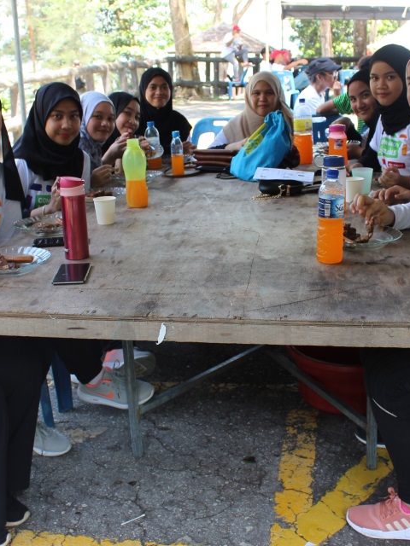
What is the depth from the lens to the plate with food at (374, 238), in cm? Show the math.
Edges: (344, 230), (401, 236)
Real size across the view ≈ 21.0 cm
Apparent size = √((401 − 344)² + (236 − 230)²) = 57 px
Focal length ≈ 630 px
Depth = focal length × real size / apparent size = 630 × 21.0 / 57 = 232.1 cm
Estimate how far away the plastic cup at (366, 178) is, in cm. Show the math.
Edges: (363, 167), (363, 194)
Real size across the view ≈ 13.6 cm
Apparent size = 194 − 167 = 27 px
Depth = focal length × real size / apparent size = 630 × 13.6 / 27 = 317.3 cm
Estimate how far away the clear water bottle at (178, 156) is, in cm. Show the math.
Edges: (176, 131), (178, 176)
Real size across the view ≈ 28.5 cm
Apparent size = √((178 − 176)² + (176 − 131)²) = 45 px
Depth = focal length × real size / apparent size = 630 × 28.5 / 45 = 399.0 cm
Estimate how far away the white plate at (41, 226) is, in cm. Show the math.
Edges: (15, 227), (62, 218)
Real size across the view ≈ 20.5 cm
Apparent size = √((62 − 15)² + (227 − 218)²) = 48 px
Depth = focal length × real size / apparent size = 630 × 20.5 / 48 = 269.1 cm
